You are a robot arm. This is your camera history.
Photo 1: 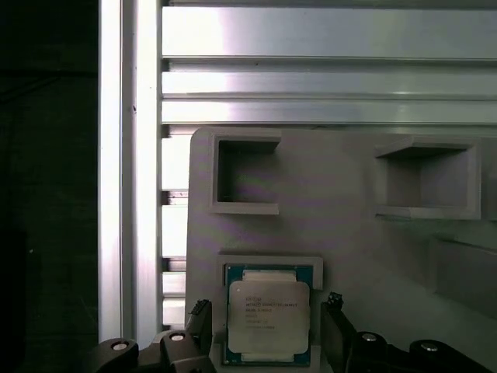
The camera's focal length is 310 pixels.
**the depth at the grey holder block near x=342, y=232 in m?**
Its depth is about 0.179 metres.

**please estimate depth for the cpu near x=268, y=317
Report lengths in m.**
Depth: 0.161 metres.

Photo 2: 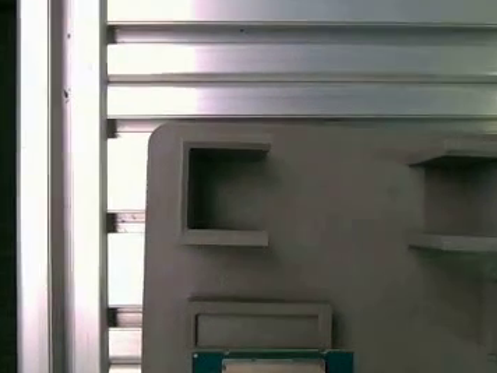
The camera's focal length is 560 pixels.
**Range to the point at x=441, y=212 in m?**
The point at x=441, y=212 sits about 0.232 metres away.

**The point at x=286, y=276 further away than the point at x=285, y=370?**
Yes

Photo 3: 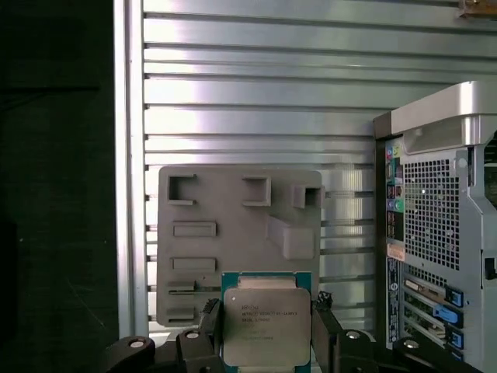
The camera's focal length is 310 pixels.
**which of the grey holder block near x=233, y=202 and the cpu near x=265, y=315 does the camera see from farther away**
Probably the grey holder block.

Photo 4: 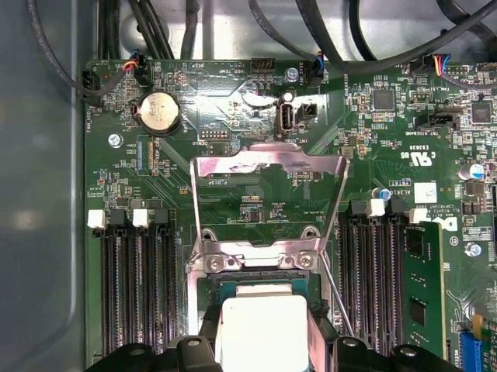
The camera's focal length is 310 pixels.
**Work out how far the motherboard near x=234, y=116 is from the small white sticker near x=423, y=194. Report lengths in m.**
Approximately 0.115 metres.

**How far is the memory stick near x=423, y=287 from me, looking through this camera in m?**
Roughly 0.148 metres.

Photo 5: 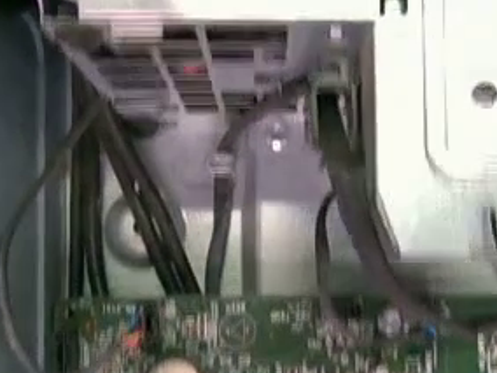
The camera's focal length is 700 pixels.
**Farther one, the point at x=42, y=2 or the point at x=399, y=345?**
My answer is the point at x=399, y=345.

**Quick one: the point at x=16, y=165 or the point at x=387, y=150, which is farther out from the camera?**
That's the point at x=16, y=165.

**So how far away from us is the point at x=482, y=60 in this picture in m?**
0.154 metres or so.

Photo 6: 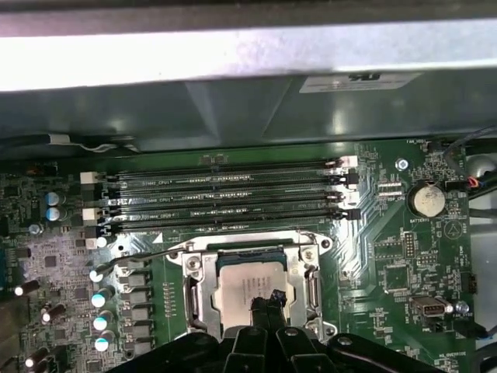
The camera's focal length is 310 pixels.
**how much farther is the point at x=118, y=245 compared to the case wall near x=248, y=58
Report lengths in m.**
I'd say 0.148 metres.

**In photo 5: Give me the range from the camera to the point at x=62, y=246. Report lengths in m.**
That's 0.245 metres.

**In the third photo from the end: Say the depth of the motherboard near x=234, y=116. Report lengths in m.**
0.167 metres or so.

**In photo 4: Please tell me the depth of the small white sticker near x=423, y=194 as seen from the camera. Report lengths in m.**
About 0.173 metres.

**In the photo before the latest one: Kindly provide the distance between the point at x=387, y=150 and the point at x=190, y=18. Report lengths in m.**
My estimate is 0.053 metres.

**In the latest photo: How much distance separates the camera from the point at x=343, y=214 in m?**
About 0.180 metres from the camera.

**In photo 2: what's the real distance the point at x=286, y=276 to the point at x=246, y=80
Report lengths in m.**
Approximately 0.085 metres.

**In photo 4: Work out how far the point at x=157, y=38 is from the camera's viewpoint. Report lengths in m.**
Maybe 0.177 metres.

